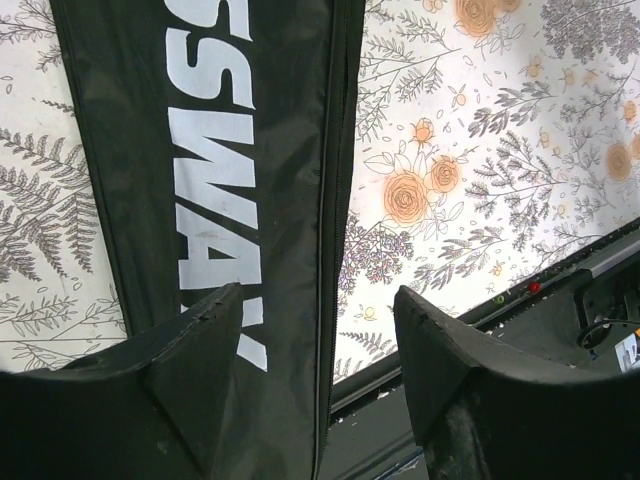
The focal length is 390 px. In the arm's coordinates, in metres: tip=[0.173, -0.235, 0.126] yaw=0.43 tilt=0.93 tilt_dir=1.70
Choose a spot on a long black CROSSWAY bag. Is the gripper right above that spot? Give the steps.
Long black CROSSWAY bag: pixel (216, 104)
Spot straight below the gripper: (259, 275)
Offset right in the picture: about -0.027 m
Offset up in the picture: about 0.102 m
Picture right, in the arm's axes = (cos(yaw), sin(yaw)) = (cos(0.43), sin(0.43)) = (0.909, 0.417)
Picture up, in the arm's axes = (-sin(yaw), cos(yaw)) = (-0.417, 0.909)
Move = offset right * picture right + offset up * picture up = -0.027 * (0.909, 0.417) + 0.102 * (-0.417, 0.909) = (-0.067, 0.081) m
Target = tip + move = (0.173, -0.235) + (-0.067, 0.081) = (0.106, -0.154) m
Length of the move = sqrt((-0.067)^2 + 0.081^2) = 0.105 m
Lined up (within 0.02 m)? 0.105 >= 0.02, so no
